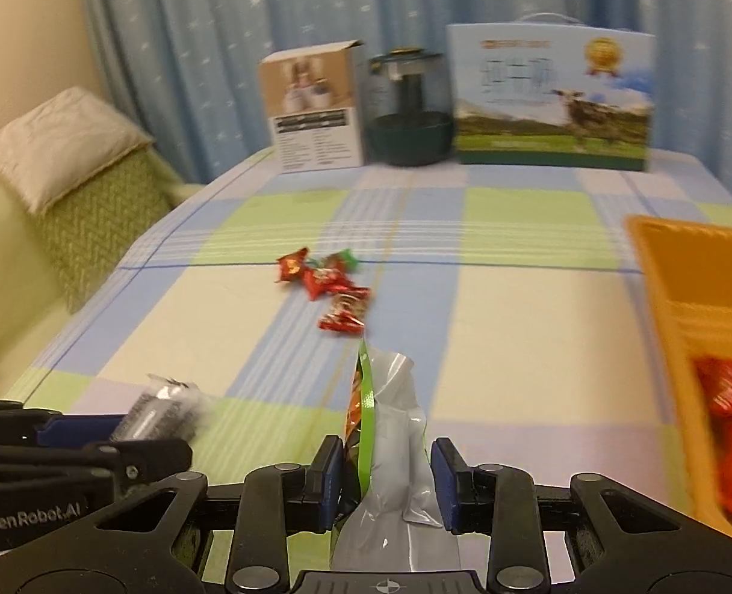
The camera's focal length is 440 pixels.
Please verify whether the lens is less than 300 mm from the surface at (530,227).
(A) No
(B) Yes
(A) No
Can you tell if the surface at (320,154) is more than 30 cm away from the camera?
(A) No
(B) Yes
(B) Yes
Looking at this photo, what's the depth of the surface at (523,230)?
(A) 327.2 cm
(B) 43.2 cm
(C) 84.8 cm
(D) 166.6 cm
(B) 43.2 cm
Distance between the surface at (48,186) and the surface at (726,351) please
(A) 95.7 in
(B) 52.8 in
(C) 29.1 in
(B) 52.8 in
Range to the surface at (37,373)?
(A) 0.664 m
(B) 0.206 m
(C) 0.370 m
(C) 0.370 m
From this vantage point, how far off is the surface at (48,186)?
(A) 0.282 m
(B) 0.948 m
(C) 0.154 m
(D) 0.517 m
(B) 0.948 m
